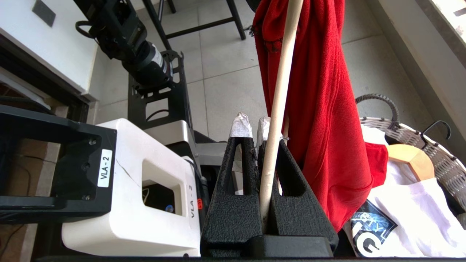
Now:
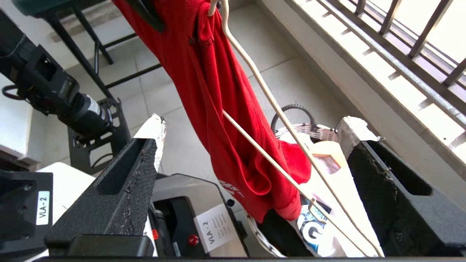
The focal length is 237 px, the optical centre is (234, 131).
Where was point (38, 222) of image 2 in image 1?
[99, 184]
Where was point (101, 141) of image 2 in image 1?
[159, 95]
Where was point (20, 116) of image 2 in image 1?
[86, 54]
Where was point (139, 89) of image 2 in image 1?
[198, 44]
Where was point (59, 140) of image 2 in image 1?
[117, 83]
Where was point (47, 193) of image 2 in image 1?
[110, 152]
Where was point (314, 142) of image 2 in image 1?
[389, 142]
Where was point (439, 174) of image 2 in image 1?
out of view
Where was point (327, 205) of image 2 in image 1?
[393, 220]
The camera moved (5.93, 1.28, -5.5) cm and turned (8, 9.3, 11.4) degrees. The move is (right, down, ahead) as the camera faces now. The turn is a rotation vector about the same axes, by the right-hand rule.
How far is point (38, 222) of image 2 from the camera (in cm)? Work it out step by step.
In image 1: (99, 184)
Lens distortion: small
Without the rotation = (99, 184) rotated by (-8, -9.3, -11.4) degrees = (53, 264)
Disparity in y = 264 - 222 = 42 px
Pixels from centre = 264 - 131 = 133 px
Depth = (focal length × move down - pixels from centre × move ahead) / disparity = (237 × 1.28 - 133 × (-5.5)) / 42 = (303.36 - (-731.5)) / 42 = 1034.86 / 42 = 24.6 cm
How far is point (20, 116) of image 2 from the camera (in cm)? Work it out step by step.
In image 1: (86, 54)
Lens distortion: small
Without the rotation = (86, 54) rotated by (-8, -9.3, -11.4) degrees = (21, 119)
Disparity in y = 119 - 116 = 3 px, too small to triangulate
Depth by eye ≈ 123.8 cm
